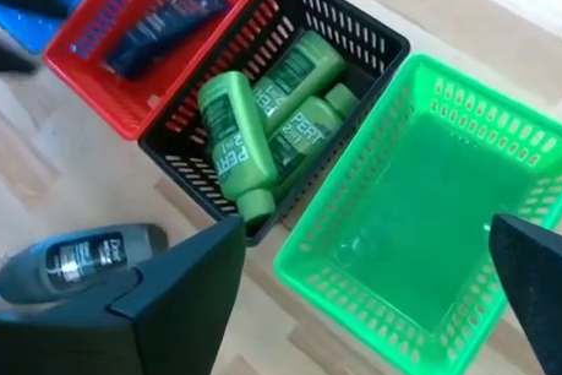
How big is the gap between the gripper tips and the green basket @ 525,135 in cm? Format: JSON -> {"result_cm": 15.7}
Estimate the distance from the camera to the black basket @ 354,25. (Unit: cm) Format: JSON -> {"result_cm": 25.6}
What side-to-side motion aligns the claw with the black basket @ 354,25 in cm? Format: JSON Positive means right. -> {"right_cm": -0.1}
